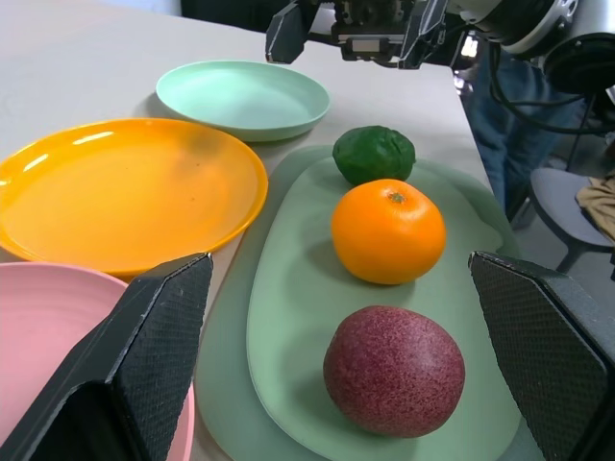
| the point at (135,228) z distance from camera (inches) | 11 |
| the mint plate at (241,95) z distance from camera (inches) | 19 |
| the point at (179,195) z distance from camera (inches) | 12 |
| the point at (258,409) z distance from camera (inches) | 7 |
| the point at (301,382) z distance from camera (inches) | 8 |
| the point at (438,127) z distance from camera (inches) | 19 |
